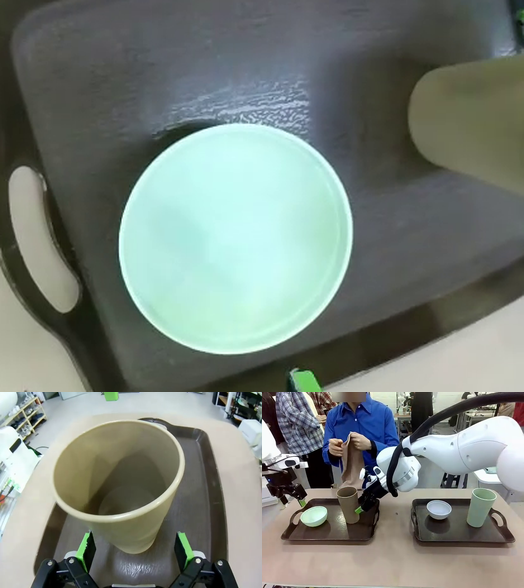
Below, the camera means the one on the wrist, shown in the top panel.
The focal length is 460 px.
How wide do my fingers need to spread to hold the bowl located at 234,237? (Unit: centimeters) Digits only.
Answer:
11.5
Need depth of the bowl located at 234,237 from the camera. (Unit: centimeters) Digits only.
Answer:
24.8
